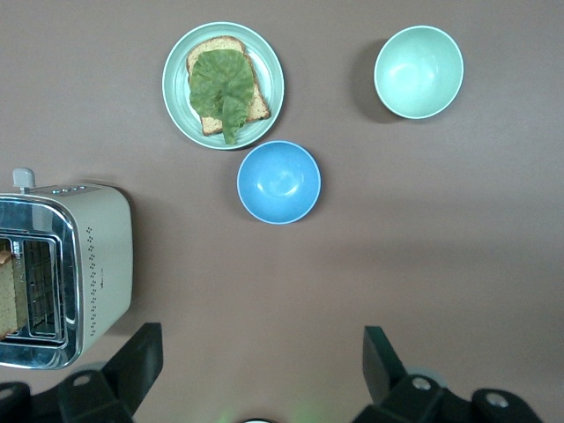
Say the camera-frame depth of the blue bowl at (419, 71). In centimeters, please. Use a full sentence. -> From where the picture was taken, the blue bowl at (419, 71) is about 55.7cm away.
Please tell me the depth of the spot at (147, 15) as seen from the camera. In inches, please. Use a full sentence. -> The camera sees the spot at (147, 15) at a depth of 22.0in.
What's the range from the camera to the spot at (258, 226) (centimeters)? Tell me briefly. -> The depth of the spot at (258, 226) is 62.2cm.
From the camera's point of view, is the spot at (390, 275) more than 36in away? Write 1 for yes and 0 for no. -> 0
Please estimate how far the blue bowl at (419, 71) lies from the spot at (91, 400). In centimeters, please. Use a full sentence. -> The vector from the blue bowl at (419, 71) to the spot at (91, 400) has a length of 61.0cm.
